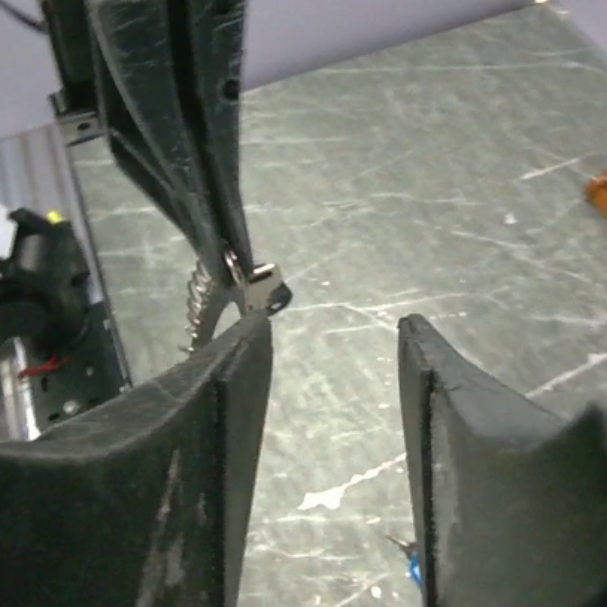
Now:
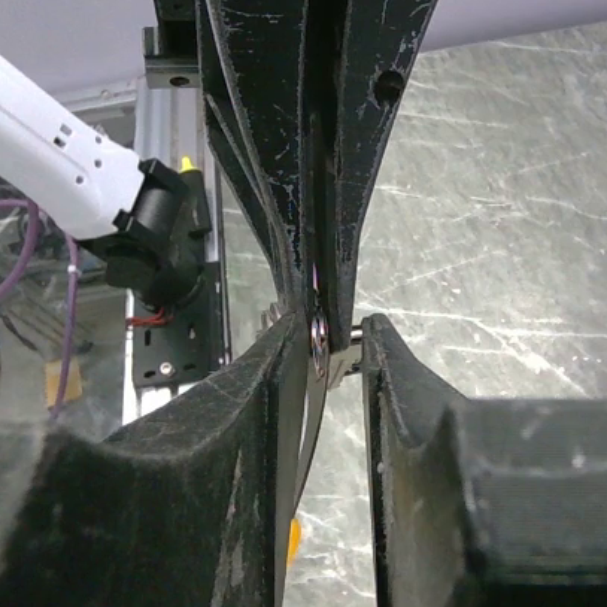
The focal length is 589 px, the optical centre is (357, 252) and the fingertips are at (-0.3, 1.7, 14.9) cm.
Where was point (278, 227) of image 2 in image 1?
[185, 198]
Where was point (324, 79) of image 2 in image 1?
[190, 93]
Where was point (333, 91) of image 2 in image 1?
[198, 100]
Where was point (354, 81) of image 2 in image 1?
[208, 90]
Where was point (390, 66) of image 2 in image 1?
[228, 76]
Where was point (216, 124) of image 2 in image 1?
[121, 147]
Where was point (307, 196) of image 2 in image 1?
[199, 171]
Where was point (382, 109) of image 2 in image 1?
[231, 104]
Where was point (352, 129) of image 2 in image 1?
[216, 121]
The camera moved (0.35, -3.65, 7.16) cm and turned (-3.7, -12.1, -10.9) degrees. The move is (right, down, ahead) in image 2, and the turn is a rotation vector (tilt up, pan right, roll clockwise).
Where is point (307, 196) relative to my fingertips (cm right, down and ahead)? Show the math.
In image 1: (199, 171)
Lens distortion: small
With the camera's turn undone = (199, 171) rotated by (3.7, 12.1, 10.9) degrees = (346, 119)
Disparity in y = 119 − 196 = -77 px
Pixels from centre = 119 − 252 = -133 px
Depth = (focal length × move down − pixels from centre × move ahead) / disparity = (589 × (-3.65) − (-133) × 7.16) / (-77) = (-2149.85 − (-952.28)) / (-77) = -1197.57 / (-77) = 15.6 cm
Right of the camera = (x − centre x) × depth / focal length = (307 − 357) × 15.6 / 589 = -1.3 cm
Down from the camera = (y − centre y) × depth / focal length = (196 − 252) × 15.6 / 589 = -1.5 cm
From the fingertips = (right, down, depth) − fingertips = (-1.3, -1.5, 15.6) − (-0.3, 1.7, 14.9) = (-1.0, -3.2, 0.7) cm
Would the fingertips close on that exact spot? no
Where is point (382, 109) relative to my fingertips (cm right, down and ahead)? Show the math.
In image 1: (231, 104)
Lens distortion: small
With the camera's turn undone = (231, 104) rotated by (3.7, 12.1, 10.9) degrees = (389, 56)
Disparity in y = 56 − 109 = -53 px
Pixels from centre = 56 − 252 = -196 px
Depth = (focal length × move down − pixels from centre × move ahead) / disparity = (589 × (-3.65) − (-196) × 7.16) / (-53) = (-2149.85 − (-1403.36)) / (-53) = -746.49 / (-53) = 14.1 cm
Right of the camera = (x − centre x) × depth / focal length = (382 − 357) × 14.1 / 589 = 0.6 cm
Down from the camera = (y − centre y) × depth / focal length = (109 − 252) × 14.1 / 589 = -3.4 cm
From the fingertips = (right, down, depth) − fingertips = (0.6, -3.4, 14.1) − (-0.3, 1.7, 14.9) = (0.9, -5.1, -0.8) cm
Would the fingertips close on that exact spot? no
